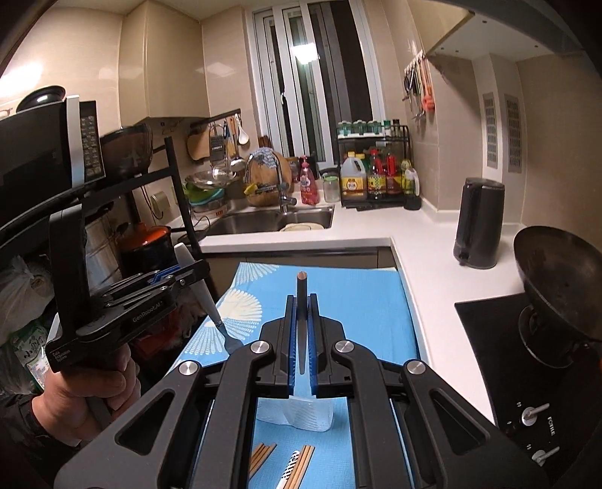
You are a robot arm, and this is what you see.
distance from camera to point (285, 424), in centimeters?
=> 31.1
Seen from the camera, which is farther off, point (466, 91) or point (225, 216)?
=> point (225, 216)
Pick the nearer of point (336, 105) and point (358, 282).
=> point (358, 282)
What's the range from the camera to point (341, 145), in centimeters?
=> 113.8
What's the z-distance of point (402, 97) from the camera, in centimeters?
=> 100.5
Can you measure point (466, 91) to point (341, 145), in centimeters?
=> 71.7
